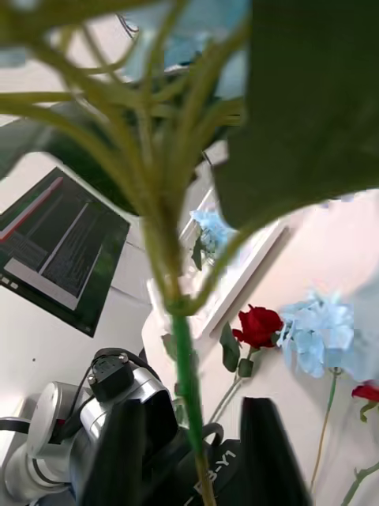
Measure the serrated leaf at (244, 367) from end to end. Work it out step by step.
True size ≈ 3.3 cm
Edge pixels: (244, 377), (246, 358)
Apparent size = √((246 − 244)² + (377 − 358)²) = 19 px
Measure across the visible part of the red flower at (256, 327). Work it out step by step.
True size ≈ 6.8 cm
Edge pixels: (249, 345), (265, 308)
Apparent size = √((265 − 249)² + (345 − 308)²) = 40 px
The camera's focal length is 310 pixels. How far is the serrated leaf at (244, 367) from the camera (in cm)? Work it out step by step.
Depth = focal length × true size ÷ apparent size = 310 × 3.3 ÷ 19 = 53.8 cm
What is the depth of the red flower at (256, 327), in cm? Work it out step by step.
Depth = focal length × true size ÷ apparent size = 310 × 6.8 ÷ 40 = 52.7 cm
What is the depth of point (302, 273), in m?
0.565
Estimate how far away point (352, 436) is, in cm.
36.2
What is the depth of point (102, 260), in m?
1.748
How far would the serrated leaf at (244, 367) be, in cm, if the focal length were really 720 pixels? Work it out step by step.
Depth = focal length × true size ÷ apparent size = 720 × 3.3 ÷ 19 = 125.1 cm
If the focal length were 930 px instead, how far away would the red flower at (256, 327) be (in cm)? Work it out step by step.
Depth = focal length × true size ÷ apparent size = 930 × 6.8 ÷ 40 = 158.1 cm
